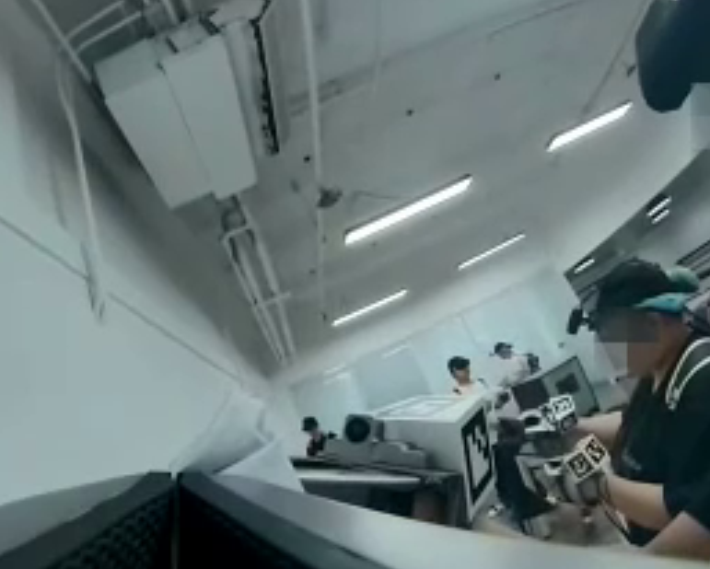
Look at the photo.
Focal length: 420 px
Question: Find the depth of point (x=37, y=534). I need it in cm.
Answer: 5.8 centimetres or so.

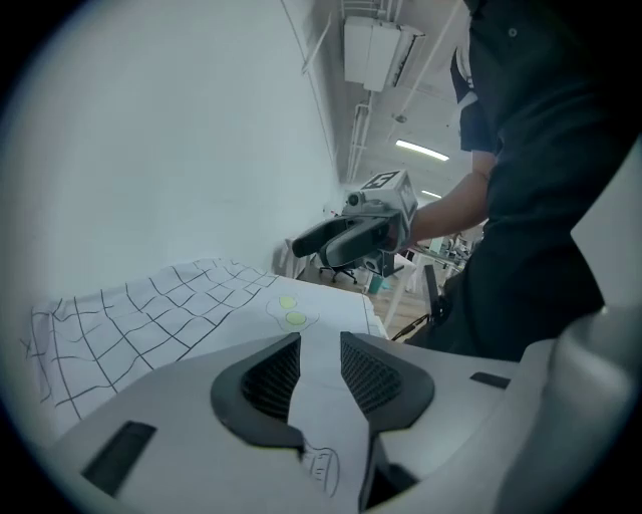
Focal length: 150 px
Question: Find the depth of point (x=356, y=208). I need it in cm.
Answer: 22.6 centimetres or so.

